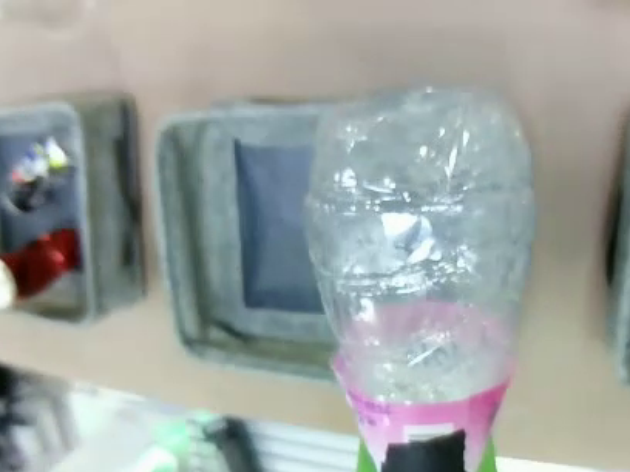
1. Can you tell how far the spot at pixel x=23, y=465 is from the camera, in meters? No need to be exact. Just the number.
2.28
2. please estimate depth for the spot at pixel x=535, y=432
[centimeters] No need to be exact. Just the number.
47
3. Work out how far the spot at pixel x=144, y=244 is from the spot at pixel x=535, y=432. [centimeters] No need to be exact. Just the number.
43
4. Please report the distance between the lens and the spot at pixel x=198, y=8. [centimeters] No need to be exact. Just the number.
50
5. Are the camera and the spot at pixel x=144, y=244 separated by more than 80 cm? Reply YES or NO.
NO
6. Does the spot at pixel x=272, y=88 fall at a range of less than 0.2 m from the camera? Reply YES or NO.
NO
